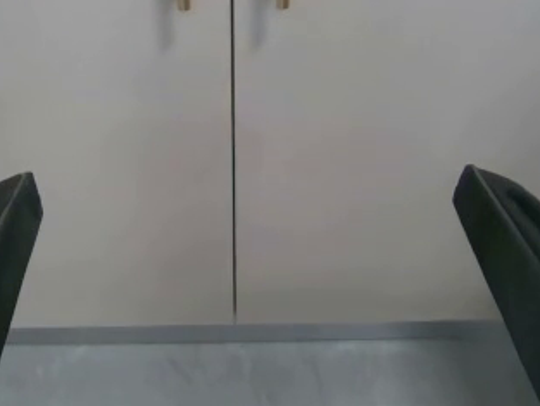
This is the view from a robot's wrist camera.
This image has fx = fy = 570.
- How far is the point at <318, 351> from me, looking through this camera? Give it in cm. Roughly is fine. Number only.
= 91
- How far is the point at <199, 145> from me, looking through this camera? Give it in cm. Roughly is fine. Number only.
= 59
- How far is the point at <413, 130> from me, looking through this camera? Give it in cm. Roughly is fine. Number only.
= 60
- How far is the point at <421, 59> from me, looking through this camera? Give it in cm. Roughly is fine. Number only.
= 54
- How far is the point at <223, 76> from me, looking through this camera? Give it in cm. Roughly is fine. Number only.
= 54
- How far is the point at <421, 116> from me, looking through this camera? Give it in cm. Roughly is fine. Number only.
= 59
